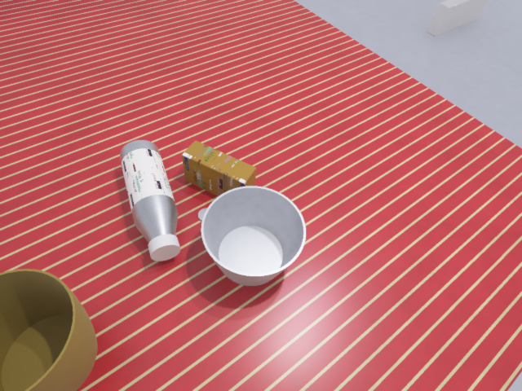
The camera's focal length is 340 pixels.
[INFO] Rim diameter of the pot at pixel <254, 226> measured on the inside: 98 millimetres
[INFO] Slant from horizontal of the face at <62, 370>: 88 deg
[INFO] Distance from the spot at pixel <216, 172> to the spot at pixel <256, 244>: 94 millimetres
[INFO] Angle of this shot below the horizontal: 53 deg
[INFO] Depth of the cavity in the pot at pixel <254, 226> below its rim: 56 millimetres
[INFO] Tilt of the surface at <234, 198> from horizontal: 77 deg
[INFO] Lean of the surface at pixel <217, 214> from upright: 13 deg
